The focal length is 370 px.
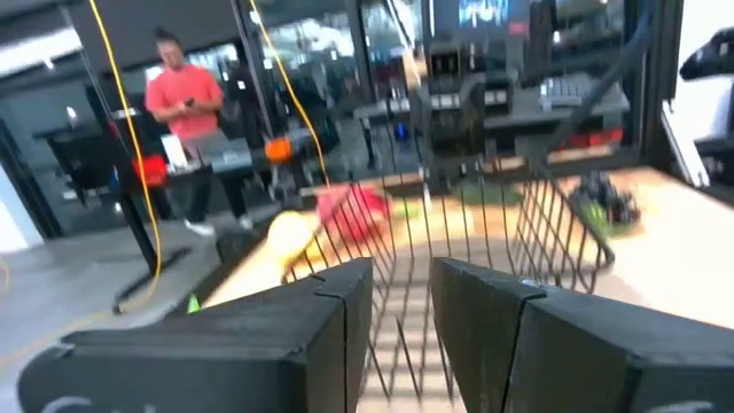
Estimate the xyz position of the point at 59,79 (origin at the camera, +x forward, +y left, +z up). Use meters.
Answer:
(3.331, 2.828, 1.183)

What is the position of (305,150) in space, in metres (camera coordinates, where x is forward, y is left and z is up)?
(2.635, 0.459, 0.419)

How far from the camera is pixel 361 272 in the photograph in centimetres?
8.7

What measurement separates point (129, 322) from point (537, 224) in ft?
8.065

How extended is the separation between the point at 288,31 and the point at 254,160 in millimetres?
1542

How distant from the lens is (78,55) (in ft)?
10.732

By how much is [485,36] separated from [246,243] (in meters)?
1.033

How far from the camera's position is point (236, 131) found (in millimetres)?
2638

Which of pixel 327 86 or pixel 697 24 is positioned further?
pixel 327 86

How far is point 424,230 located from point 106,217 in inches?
168.67

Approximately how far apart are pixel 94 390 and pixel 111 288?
10.916ft

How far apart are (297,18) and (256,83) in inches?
26.22

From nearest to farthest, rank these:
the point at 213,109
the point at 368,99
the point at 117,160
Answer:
the point at 368,99
the point at 117,160
the point at 213,109

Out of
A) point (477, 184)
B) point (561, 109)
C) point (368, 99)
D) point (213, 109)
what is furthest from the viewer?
point (213, 109)

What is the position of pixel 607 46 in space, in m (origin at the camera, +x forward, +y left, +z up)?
(2.871, -1.853, 1.279)

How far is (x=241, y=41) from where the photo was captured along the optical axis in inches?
121.19

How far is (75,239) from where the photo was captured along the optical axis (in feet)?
13.558

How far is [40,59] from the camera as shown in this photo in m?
3.291

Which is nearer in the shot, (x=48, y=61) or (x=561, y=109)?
(x=561, y=109)

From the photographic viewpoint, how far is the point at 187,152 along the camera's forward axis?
99.39 inches

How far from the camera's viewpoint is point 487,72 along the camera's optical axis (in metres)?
0.561

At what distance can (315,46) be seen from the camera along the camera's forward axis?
325.2 cm

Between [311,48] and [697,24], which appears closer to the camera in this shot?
[697,24]
